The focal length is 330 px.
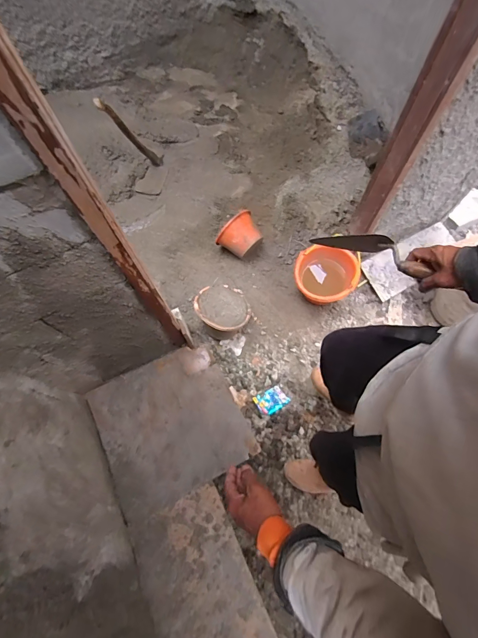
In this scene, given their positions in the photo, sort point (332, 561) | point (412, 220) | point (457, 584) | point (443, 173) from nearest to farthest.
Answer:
point (457, 584) → point (332, 561) → point (443, 173) → point (412, 220)

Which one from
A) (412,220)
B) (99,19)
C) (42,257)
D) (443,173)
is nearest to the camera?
(42,257)

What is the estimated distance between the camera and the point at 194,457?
132.4 centimetres

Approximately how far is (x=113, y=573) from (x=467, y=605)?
1150 millimetres

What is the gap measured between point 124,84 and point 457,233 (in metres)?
2.265

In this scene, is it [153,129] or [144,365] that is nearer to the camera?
[144,365]

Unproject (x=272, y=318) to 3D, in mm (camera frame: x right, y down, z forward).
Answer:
(162, -5, 1620)

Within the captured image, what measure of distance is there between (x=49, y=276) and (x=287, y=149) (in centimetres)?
171.0

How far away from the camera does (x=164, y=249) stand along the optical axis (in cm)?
178.2

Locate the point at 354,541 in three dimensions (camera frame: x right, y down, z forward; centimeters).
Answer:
(38.2, 73.6, 111.3)

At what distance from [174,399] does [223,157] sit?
4.718 ft

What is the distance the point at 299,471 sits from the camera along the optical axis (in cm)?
119.4

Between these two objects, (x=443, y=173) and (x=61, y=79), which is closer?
(x=443, y=173)

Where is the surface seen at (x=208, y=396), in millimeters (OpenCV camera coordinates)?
(-134, 330, 1427)

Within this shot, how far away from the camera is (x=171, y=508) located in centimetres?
126.1

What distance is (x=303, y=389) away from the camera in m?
1.469

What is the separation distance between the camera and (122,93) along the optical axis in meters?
2.149

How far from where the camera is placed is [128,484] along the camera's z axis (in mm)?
1267

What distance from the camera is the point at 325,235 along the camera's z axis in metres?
1.778

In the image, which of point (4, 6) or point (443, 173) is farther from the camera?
point (4, 6)

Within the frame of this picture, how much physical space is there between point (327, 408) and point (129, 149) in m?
1.763

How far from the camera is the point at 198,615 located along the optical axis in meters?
1.133

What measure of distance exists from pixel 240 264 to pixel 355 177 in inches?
30.07
